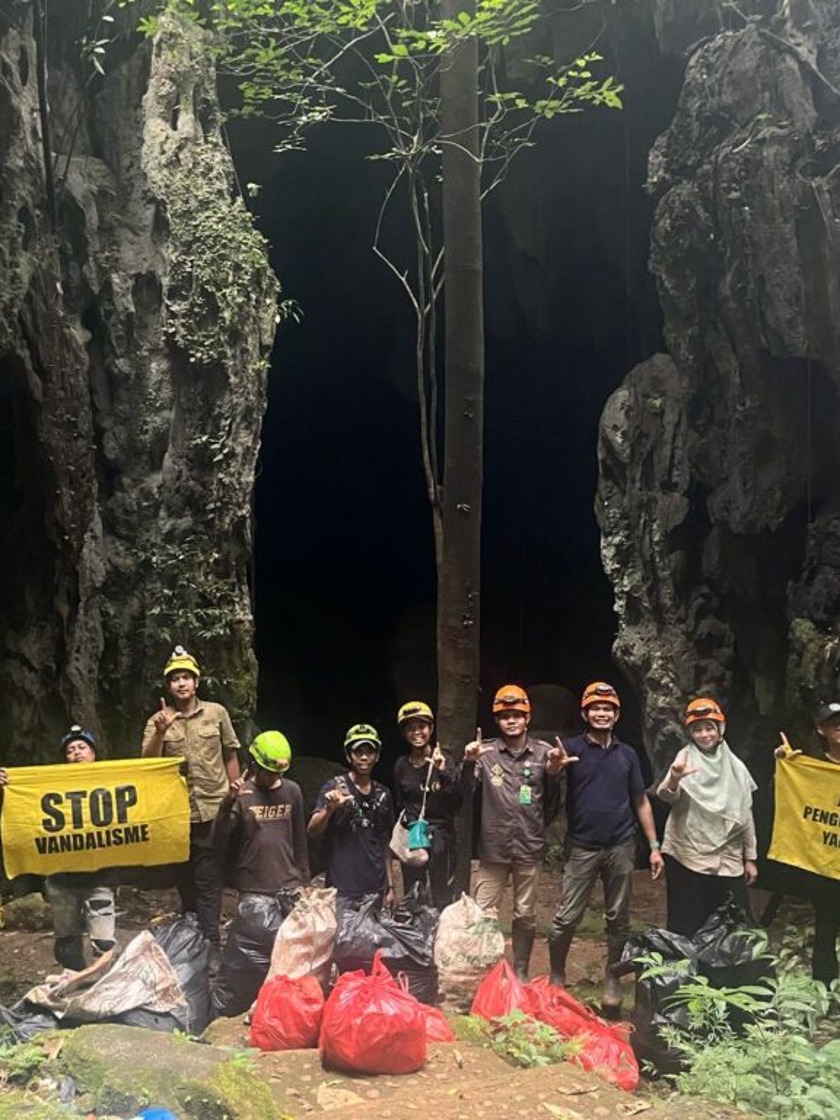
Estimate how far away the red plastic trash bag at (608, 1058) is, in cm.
502.7
